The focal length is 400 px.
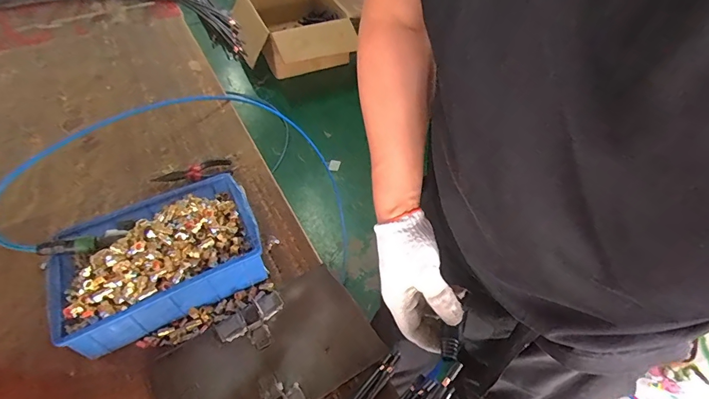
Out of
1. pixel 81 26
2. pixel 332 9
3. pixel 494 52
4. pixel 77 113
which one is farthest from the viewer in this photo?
pixel 332 9

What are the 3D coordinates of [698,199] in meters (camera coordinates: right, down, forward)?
(0.178, 0.000, 0.209)

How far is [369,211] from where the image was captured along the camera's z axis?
70.54 inches

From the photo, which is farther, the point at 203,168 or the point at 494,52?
the point at 203,168

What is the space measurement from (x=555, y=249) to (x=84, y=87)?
123.8cm

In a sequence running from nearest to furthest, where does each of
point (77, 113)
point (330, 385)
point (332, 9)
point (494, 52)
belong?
point (494, 52), point (330, 385), point (77, 113), point (332, 9)

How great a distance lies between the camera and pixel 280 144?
2.003m

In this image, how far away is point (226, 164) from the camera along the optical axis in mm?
852

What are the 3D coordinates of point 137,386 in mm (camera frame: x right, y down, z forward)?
(-300, 258, 556)

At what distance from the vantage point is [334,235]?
5.451ft

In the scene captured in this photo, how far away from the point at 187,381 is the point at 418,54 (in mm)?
508

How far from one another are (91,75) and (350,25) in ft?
5.097

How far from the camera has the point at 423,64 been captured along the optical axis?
445 mm

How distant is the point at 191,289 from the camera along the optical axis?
583 millimetres

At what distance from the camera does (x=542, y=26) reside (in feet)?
0.775

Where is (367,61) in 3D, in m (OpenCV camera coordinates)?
(0.015, -0.154, 0.448)

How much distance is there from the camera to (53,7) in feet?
4.809

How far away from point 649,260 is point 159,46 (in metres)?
1.305

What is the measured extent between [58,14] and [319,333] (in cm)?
157.4

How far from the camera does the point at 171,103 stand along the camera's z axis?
0.936 m

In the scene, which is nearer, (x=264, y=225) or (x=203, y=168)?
(x=264, y=225)

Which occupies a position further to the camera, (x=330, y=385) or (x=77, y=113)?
(x=77, y=113)

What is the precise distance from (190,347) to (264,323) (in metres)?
0.107
